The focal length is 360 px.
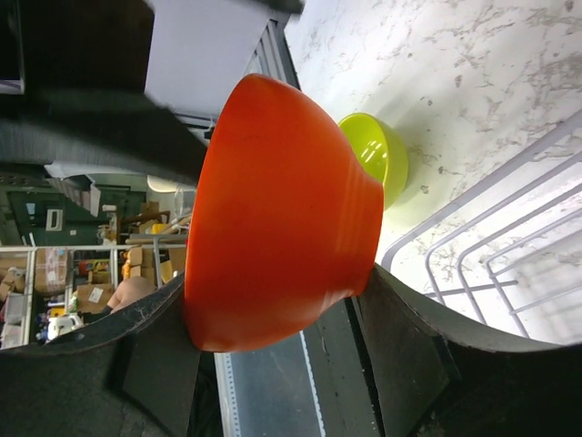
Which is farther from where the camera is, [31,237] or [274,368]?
[31,237]

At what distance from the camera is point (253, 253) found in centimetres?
10.2

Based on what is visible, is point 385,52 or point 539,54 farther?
point 385,52

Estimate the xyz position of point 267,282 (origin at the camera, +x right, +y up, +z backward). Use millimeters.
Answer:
(-6, -19, -104)

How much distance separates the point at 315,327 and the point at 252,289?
1.432 feet

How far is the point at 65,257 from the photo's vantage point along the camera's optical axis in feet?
12.351

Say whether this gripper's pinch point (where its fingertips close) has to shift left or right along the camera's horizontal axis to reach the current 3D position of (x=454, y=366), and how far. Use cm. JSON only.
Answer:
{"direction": "right", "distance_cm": 3.2}

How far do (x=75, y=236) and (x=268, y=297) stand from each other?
4.783 metres

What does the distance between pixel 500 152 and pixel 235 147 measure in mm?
269

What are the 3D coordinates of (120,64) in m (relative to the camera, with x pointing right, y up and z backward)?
(-0.073, 0.067, -0.152)

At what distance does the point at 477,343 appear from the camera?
66mm

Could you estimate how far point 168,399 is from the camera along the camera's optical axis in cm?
9.6

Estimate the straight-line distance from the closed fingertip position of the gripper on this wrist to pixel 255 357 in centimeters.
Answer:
60.9

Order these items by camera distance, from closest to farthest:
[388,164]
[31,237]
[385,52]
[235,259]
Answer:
[235,259] → [388,164] → [385,52] → [31,237]

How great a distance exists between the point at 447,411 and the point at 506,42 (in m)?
0.320

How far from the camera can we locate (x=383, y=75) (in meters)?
0.411

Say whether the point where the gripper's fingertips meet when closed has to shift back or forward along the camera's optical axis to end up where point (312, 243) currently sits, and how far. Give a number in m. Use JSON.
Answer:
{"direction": "back", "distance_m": 0.042}

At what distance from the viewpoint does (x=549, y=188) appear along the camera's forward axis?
0.258m

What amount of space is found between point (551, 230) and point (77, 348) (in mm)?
299

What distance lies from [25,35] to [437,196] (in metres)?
0.325

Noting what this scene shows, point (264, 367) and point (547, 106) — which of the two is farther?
point (264, 367)

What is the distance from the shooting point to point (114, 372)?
2.65 inches

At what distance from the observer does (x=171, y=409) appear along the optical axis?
9.8cm

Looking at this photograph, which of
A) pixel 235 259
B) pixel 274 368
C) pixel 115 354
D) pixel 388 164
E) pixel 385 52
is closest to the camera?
pixel 115 354

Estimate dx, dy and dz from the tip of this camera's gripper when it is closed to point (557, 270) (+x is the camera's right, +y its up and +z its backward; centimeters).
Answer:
(19.4, -1.6, -10.3)

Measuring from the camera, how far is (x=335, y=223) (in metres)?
0.111

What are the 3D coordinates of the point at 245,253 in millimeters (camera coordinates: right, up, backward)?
(-12, -10, -101)
